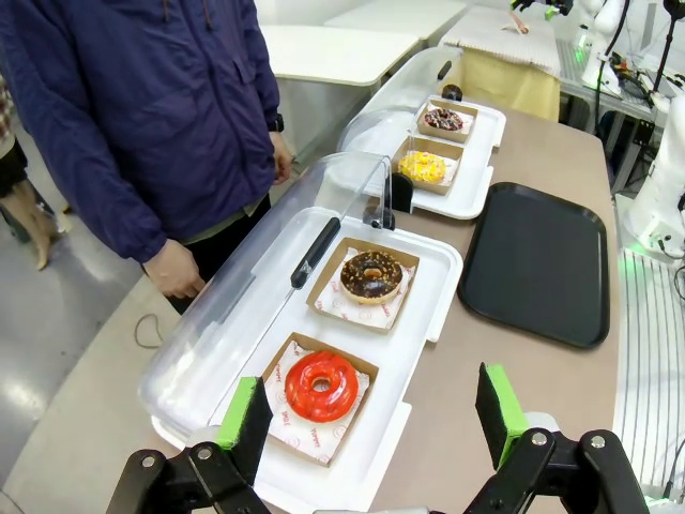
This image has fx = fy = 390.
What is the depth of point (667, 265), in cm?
74.5
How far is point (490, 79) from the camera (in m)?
1.54
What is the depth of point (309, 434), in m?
0.45
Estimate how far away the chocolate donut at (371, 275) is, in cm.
58.2
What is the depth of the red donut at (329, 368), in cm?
47.7
